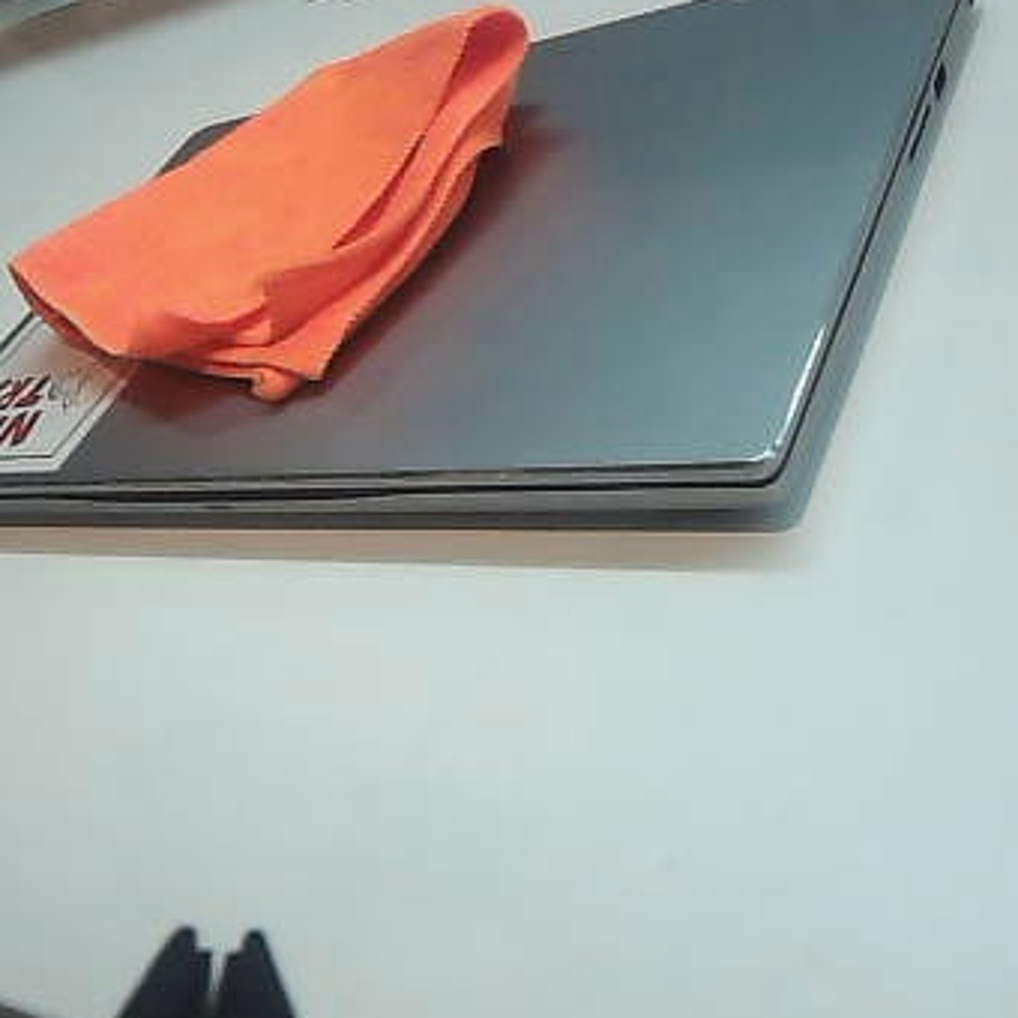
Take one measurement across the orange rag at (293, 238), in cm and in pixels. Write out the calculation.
True span: about 14.4 cm
Edge pixels: (109, 352), (507, 108)
Span in the image = sqrt((507 - 109)^2 + (352 - 108)^2) = 467 px
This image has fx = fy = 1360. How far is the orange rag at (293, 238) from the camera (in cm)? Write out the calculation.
Depth = focal length * true span / span in the image = 1360 * 14.4 / 467 = 41.9 cm
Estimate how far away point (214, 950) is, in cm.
27.0
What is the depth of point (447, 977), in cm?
24.2
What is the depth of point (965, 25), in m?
0.394
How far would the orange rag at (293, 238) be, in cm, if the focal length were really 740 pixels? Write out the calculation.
Depth = focal length * true span / span in the image = 740 * 14.4 / 467 = 22.8 cm
